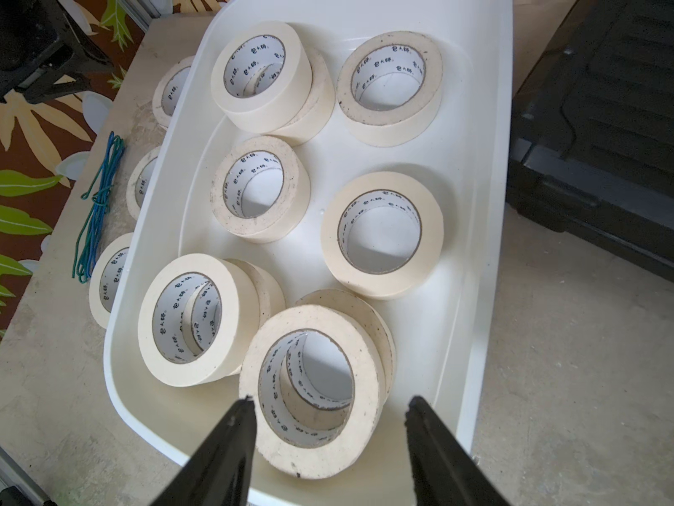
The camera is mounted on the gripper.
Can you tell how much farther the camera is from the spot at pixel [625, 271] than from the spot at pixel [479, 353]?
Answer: Approximately 6.8cm.
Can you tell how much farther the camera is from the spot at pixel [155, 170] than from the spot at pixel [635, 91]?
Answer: Approximately 9.1cm.
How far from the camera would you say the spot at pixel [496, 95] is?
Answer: Approximately 22.3cm.
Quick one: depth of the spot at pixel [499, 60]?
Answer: Approximately 22.5cm.
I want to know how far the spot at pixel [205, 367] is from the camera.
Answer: Approximately 24.7cm.
